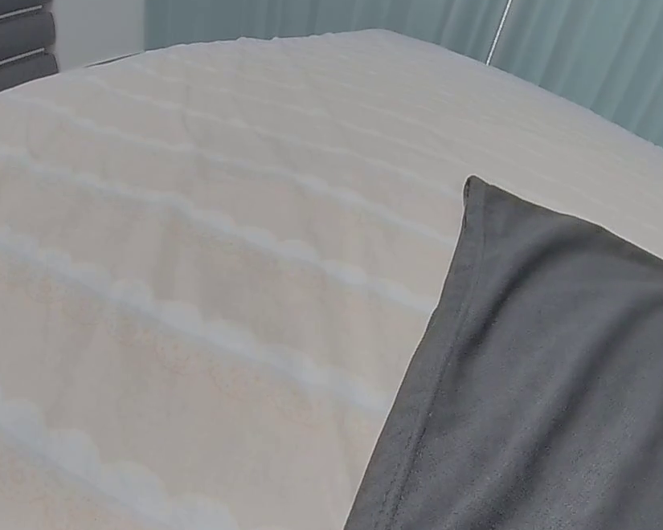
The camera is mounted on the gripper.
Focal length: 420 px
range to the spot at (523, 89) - 96.7 centimeters
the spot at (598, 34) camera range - 121.2 centimeters
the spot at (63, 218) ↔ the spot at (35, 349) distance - 10.4 centimeters
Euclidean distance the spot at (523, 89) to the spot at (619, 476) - 103.8 centimeters
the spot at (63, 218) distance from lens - 24.2 centimeters
